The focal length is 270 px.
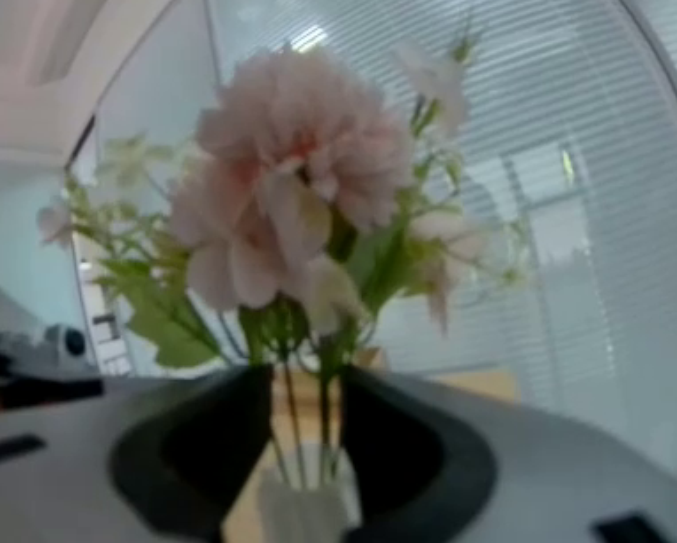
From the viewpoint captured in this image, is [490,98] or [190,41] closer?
[490,98]

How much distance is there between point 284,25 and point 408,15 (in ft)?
1.192

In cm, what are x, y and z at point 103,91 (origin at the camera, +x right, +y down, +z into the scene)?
(-140.7, -107.5, 101.3)

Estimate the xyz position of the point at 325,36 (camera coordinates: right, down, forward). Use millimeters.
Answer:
(-14, -604, 538)

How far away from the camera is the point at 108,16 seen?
958 mm

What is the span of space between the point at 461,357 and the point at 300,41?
0.881 meters

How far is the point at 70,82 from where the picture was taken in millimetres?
1316

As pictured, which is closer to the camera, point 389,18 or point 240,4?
point 389,18

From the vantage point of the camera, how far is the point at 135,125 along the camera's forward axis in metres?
0.899

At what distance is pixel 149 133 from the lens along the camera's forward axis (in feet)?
2.813

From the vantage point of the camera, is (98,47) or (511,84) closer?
(511,84)

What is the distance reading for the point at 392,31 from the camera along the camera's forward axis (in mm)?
478

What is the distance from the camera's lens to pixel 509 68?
41.2cm

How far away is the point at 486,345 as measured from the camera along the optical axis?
0.537 metres

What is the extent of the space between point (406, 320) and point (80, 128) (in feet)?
7.574

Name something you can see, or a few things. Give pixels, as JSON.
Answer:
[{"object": "pale vase", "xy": [287, 535]}]

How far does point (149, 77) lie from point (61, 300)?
1.768 metres

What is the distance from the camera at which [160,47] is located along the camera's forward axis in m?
0.777
